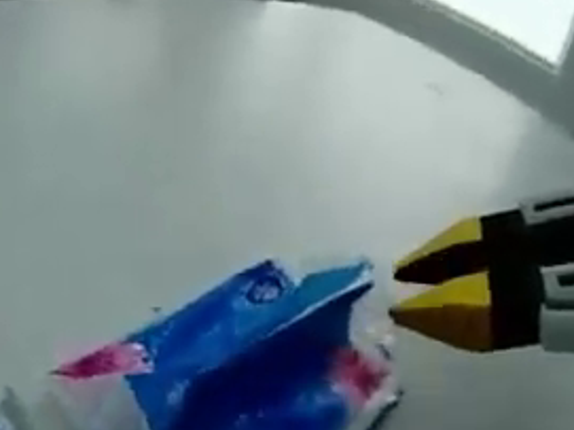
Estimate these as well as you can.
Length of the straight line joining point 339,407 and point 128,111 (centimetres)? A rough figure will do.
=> That's roughly 30 cm.
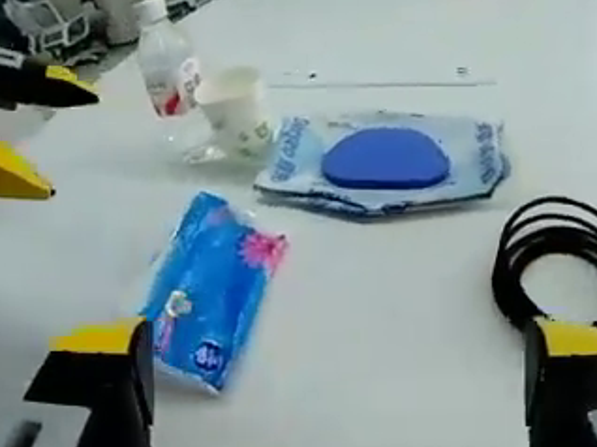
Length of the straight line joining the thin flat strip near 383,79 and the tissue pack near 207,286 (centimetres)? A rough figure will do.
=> That's roughly 36 cm.
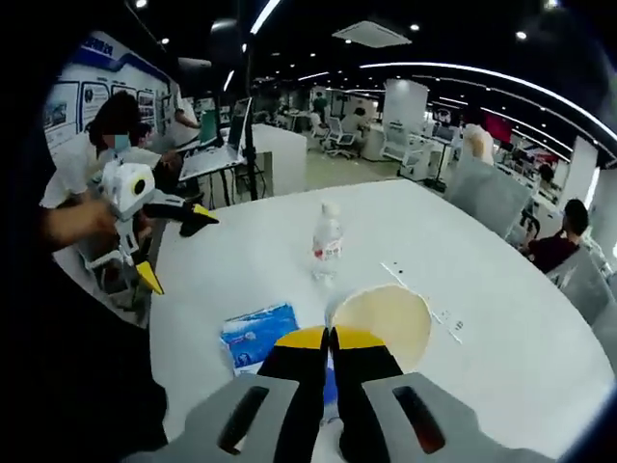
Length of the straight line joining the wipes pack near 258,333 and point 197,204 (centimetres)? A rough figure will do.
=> That's roughly 23 cm.
